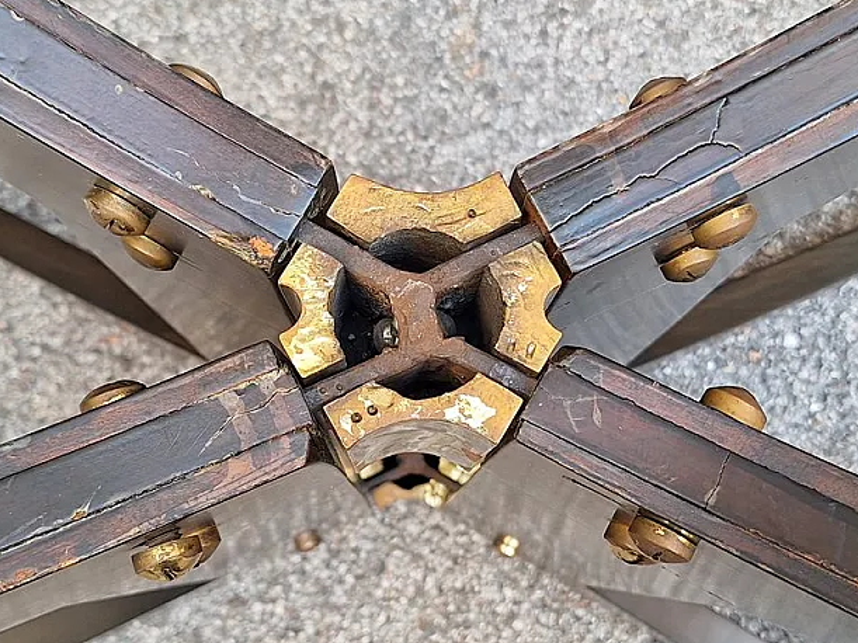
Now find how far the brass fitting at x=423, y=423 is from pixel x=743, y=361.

21.7 centimeters

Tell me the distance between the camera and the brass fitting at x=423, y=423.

36.4 centimeters

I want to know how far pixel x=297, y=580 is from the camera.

54.0 centimeters

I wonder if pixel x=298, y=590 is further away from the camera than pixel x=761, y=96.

yes

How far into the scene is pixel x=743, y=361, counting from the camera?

55.3 centimeters

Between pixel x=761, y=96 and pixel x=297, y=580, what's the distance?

24.8 centimeters

